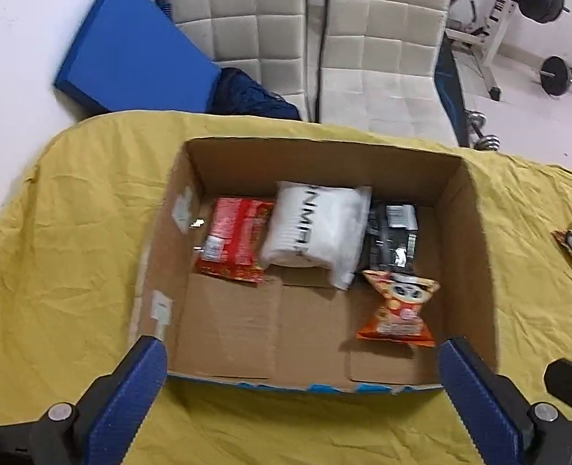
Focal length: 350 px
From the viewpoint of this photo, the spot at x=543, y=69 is 172 cm away.
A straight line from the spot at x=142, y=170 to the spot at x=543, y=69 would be 253 cm long.
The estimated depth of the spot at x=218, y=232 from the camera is 40 cm.
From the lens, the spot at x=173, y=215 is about 37 cm away.
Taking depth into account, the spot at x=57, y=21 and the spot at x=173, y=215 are 43 cm apart.
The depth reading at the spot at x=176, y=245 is 38 cm.
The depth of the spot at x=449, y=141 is 92 cm.
